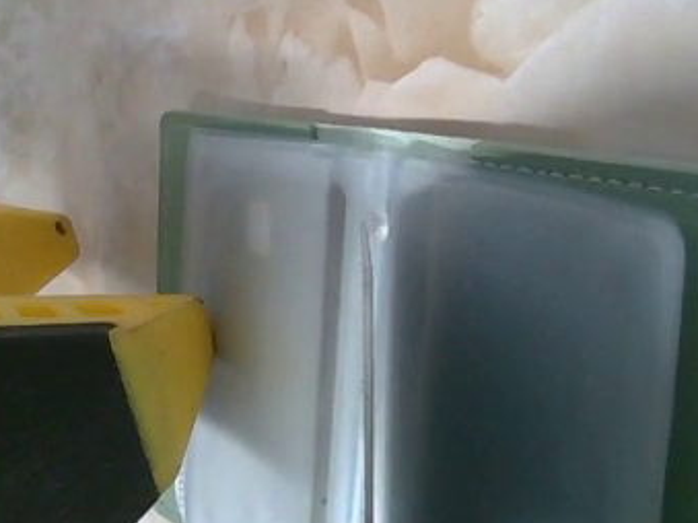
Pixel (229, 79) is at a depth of 18.7cm.
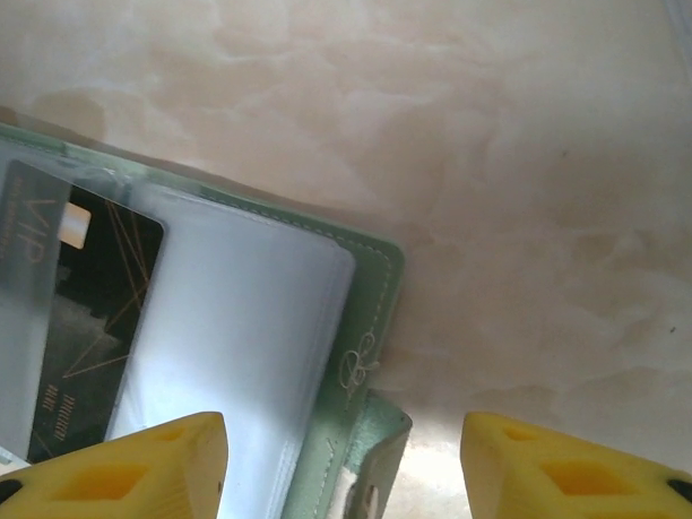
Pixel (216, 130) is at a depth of 12.1cm.
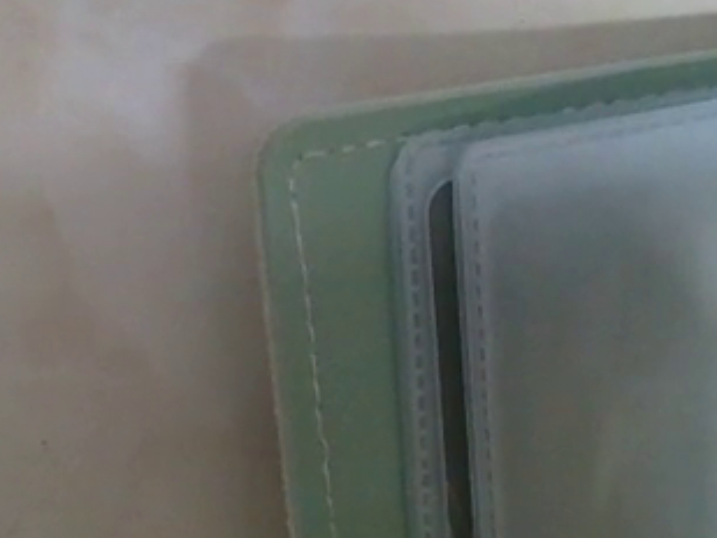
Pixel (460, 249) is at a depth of 9.6cm.
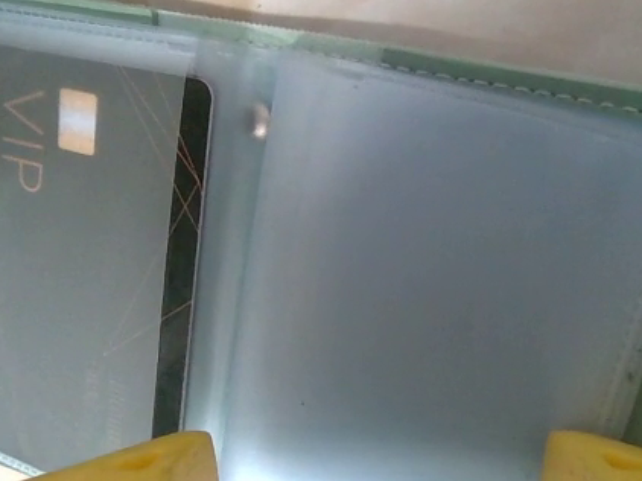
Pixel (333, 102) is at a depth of 9.3cm.
